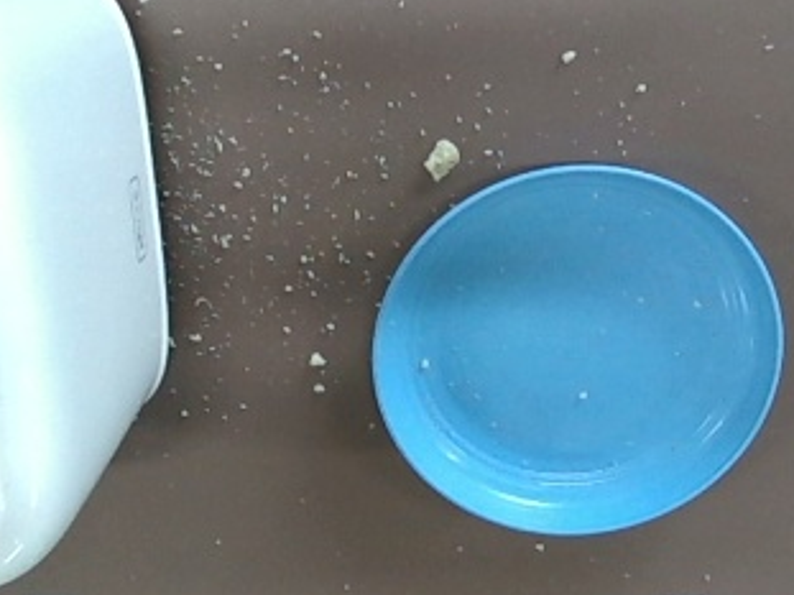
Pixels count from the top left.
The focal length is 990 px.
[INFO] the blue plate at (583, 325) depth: 49 centimeters
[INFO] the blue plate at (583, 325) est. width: 20 centimeters
